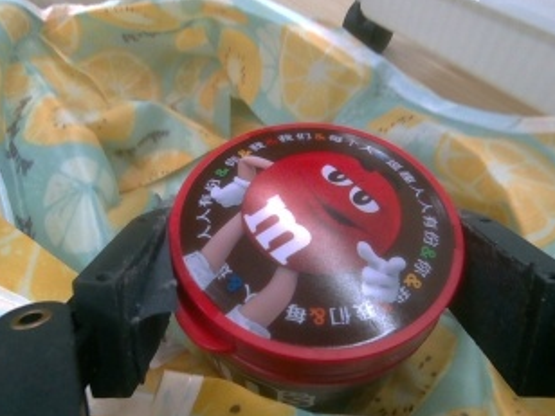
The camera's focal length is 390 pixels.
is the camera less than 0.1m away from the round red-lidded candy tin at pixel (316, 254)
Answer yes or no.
yes
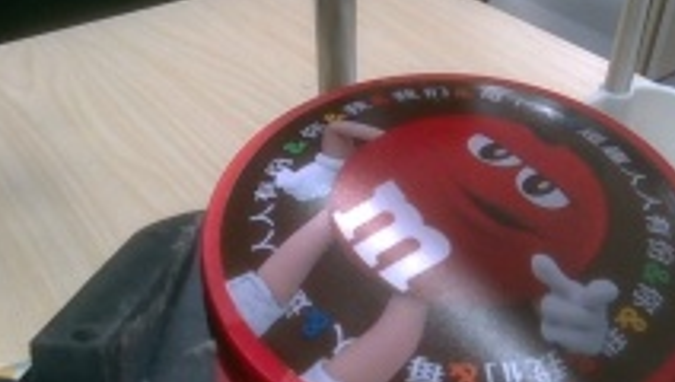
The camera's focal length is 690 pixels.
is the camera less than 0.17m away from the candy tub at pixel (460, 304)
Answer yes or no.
yes
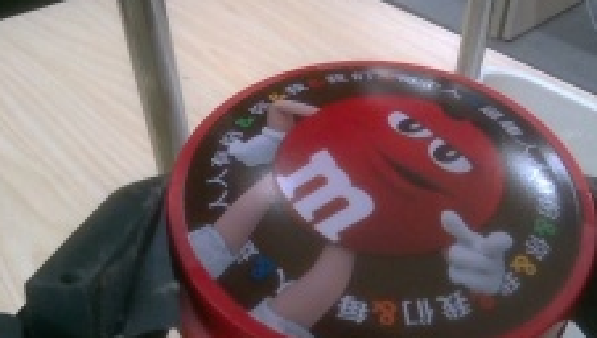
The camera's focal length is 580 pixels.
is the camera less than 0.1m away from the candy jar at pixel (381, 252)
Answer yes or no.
yes
